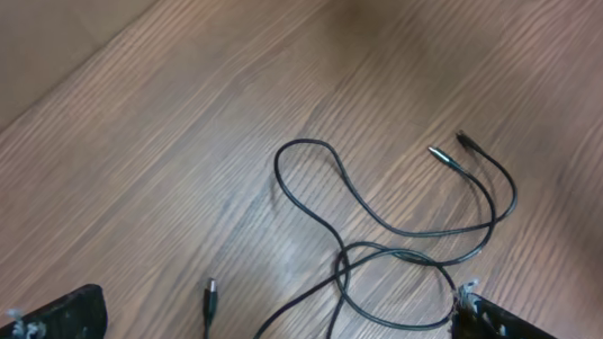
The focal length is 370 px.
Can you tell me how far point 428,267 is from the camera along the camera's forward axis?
1.388 feet

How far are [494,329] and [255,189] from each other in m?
0.362

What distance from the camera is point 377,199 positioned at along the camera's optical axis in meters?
0.439

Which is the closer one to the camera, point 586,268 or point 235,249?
point 235,249

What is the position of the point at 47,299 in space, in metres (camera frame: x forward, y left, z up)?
(0.374, 0.273, -0.139)

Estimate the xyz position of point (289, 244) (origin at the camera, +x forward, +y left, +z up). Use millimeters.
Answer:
(415, 14, -86)

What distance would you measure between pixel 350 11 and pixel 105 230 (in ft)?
1.373

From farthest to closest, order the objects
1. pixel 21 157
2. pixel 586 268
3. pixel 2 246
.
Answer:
1. pixel 586 268
2. pixel 21 157
3. pixel 2 246

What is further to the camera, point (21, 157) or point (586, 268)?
point (586, 268)

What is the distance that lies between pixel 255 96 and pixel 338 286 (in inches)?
9.76

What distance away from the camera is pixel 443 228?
17.21 inches

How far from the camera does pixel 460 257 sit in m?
0.429

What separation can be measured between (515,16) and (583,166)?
22.5 cm

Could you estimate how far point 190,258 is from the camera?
0.400 m

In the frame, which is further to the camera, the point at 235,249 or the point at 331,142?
the point at 331,142

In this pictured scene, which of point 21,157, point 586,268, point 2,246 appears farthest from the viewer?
point 586,268

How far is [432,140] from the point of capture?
1.531ft

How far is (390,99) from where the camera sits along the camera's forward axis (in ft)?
1.564

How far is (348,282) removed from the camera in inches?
15.99

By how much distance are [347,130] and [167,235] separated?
0.248 metres

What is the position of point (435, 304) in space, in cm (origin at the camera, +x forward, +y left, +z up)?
(41.3, -15.1, -15.2)

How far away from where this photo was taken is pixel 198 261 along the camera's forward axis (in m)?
0.400

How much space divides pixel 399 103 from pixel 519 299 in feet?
0.883
